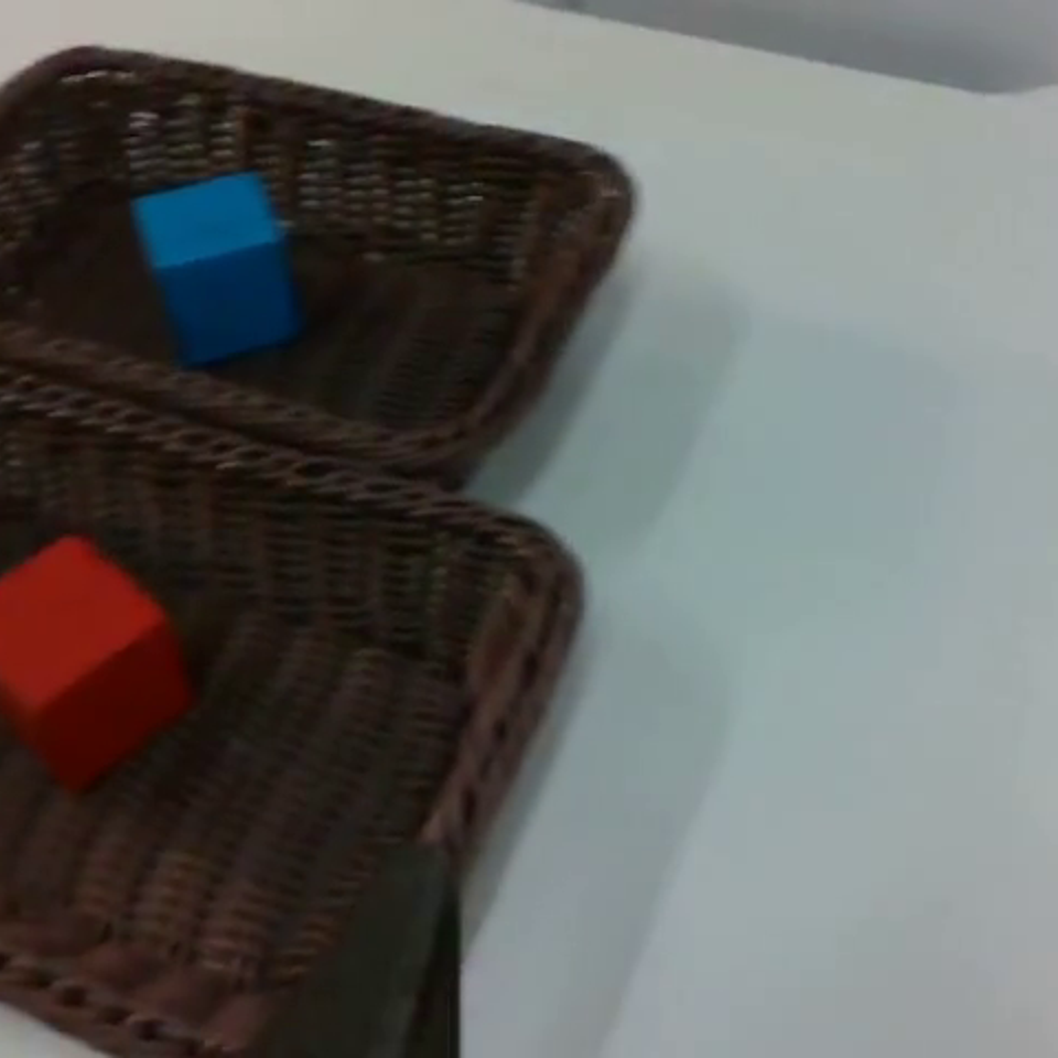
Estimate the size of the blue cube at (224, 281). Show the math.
Real span ≈ 6.7 cm
Opposite edges: (198, 183), (244, 351)
Apparent span = √((244 − 198)² + (351 − 183)²) = 174 px
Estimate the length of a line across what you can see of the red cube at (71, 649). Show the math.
Real span ≈ 6.8 cm
Opposite edges: (13, 569), (141, 743)
Apparent span = √((141 − 13)² + (743 − 569)²) = 216 px
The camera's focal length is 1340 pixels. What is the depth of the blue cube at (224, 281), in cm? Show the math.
Depth = focal length × real span / apparent span = 1340 × 6.7 / 174 = 51.6 cm
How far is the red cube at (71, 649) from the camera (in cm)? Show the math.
Depth = focal length × real span / apparent span = 1340 × 6.8 / 216 = 42.2 cm
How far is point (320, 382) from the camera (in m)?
0.548
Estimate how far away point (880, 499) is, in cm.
52.1
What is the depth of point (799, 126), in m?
0.687
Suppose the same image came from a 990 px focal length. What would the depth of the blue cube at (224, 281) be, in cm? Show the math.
Depth = focal length × real span / apparent span = 990 × 6.7 / 174 = 38.1 cm
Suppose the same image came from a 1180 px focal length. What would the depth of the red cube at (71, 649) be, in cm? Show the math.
Depth = focal length × real span / apparent span = 1180 × 6.8 / 216 = 37.1 cm
